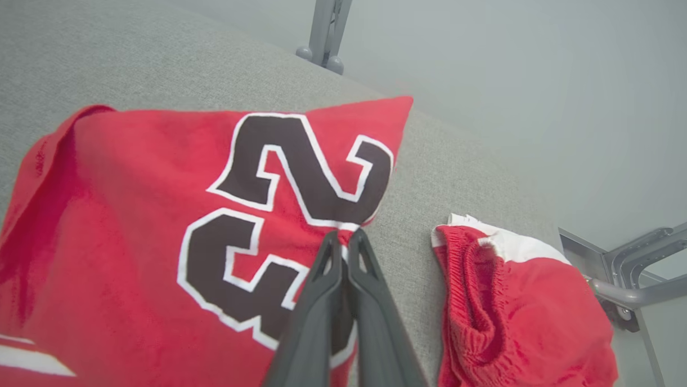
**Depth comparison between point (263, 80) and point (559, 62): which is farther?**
Point (559, 62), it's more distant.

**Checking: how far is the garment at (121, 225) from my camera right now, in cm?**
About 13.4 centimetres.

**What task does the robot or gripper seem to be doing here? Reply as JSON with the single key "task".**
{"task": "handling or folding clothes"}

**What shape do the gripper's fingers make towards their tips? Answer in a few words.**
They taper to a narrow point

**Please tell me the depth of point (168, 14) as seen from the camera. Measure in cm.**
Roughly 35.4 centimetres from the viewpoint.

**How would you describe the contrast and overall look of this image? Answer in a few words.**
Hazy and slightly washed out

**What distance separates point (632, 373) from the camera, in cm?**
Close to 64.5 centimetres.

